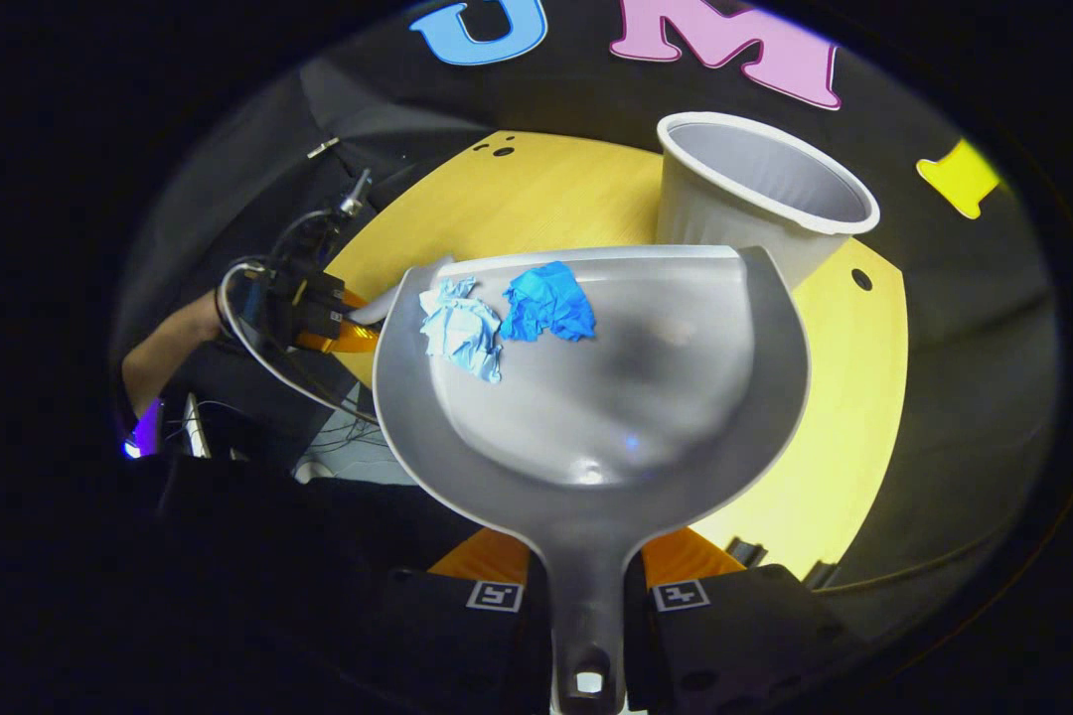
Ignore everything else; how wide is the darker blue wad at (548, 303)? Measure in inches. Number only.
1.8
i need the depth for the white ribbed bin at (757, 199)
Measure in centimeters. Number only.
12.9
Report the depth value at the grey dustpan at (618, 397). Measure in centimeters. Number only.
15.5
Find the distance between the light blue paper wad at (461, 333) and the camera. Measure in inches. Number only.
6.5
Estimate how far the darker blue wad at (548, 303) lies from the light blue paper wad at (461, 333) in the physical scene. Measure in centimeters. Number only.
5.1
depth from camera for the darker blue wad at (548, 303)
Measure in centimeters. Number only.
16.6
